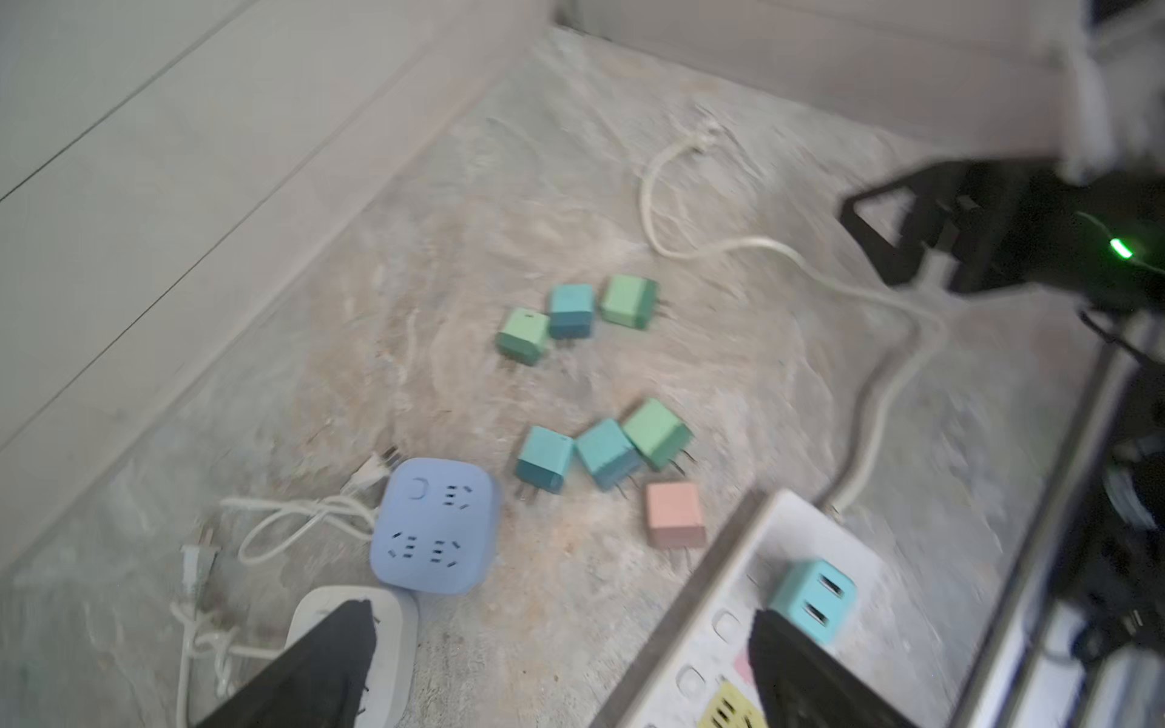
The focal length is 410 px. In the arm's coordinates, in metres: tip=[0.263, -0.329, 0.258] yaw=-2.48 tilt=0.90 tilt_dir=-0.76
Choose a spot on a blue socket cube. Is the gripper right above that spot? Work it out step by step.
Blue socket cube: at (608, 456)
Spot straight below the gripper: (617, 594)
Gap right in the picture ≈ 0.000 m
Gap up in the picture ≈ 0.098 m
Picture right, in the arm's axes = (cos(yaw), sin(yaw)) = (cos(-2.48), sin(-2.48)) = (-0.789, -0.614)
Picture up, in the arm's axes = (-sin(yaw), cos(yaw)) = (0.614, -0.789)
Move = gap right × picture right + gap up × picture up = 0.000 × (-0.789, -0.614) + 0.098 × (0.614, -0.789) = (0.060, -0.077) m
New position = tip + move = (0.263, -0.329) + (0.060, -0.077) = (0.323, -0.406) m
Length of the move = √(0.060² + (-0.077)²) = 0.098 m
Lined up (within 0.02 m)? 0.098 ≥ 0.02, so no
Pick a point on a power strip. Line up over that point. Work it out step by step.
Power strip: at (790, 532)
Spot straight below the gripper: (617, 594)
Gap right in the picture ≈ 0.128 m
Gap up in the picture ≈ 0.039 m
Picture right, in the arm's axes = (cos(yaw), sin(yaw)) = (cos(-2.48), sin(-2.48)) = (-0.789, -0.614)
Picture up, in the arm's axes = (-sin(yaw), cos(yaw)) = (0.614, -0.789)
Move = gap right × picture right + gap up × picture up = 0.128 × (-0.789, -0.614) + 0.039 × (0.614, -0.789) = (-0.077, -0.109) m
New position = tip + move = (0.263, -0.329) + (-0.077, -0.109) = (0.186, -0.438) m
Length of the move = √((-0.077)² + (-0.109)²) = 0.133 m
Lined up before the move (within 0.02 m)? 0.133 ≥ 0.02, so no
